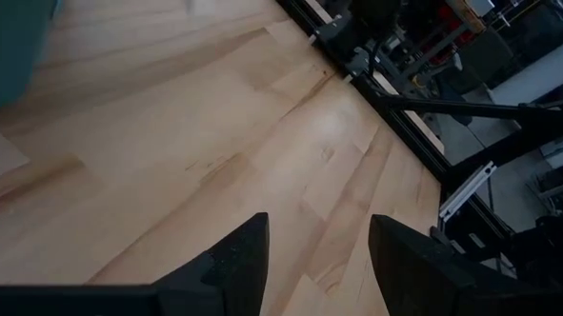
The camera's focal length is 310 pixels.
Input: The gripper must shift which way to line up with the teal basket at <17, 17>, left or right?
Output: left
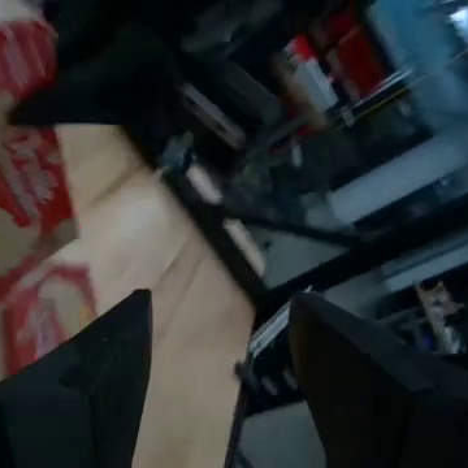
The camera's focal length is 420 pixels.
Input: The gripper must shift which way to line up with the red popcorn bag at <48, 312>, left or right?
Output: left
